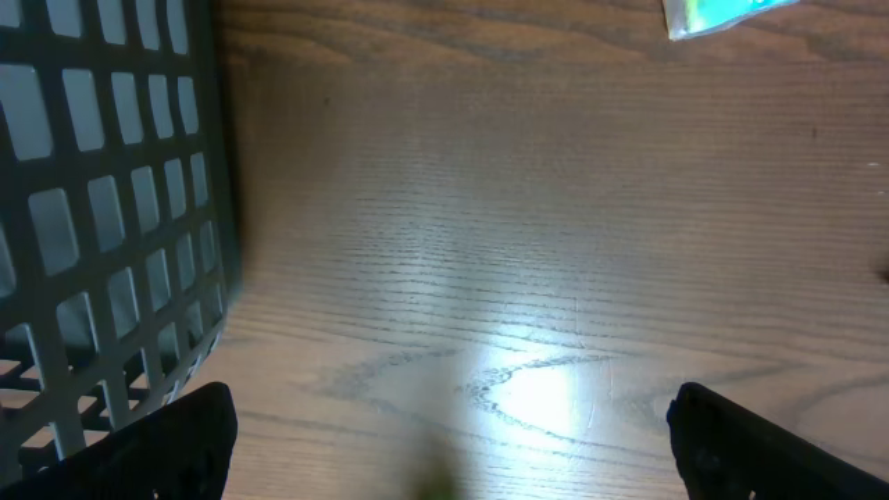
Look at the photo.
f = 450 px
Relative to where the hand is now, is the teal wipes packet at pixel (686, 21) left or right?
right
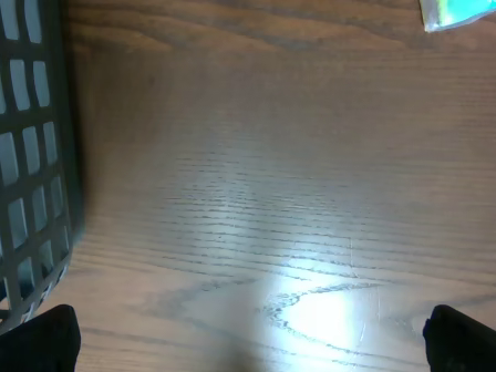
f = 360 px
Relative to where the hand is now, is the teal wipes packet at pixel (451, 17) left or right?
right
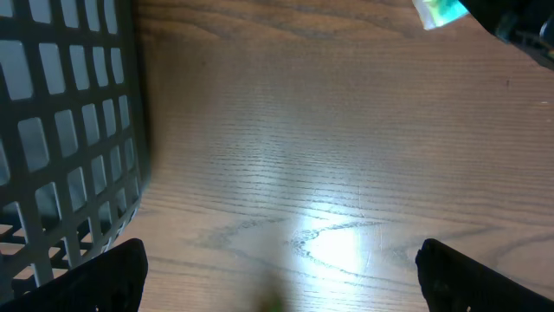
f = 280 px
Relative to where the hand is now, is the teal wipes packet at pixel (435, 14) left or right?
right
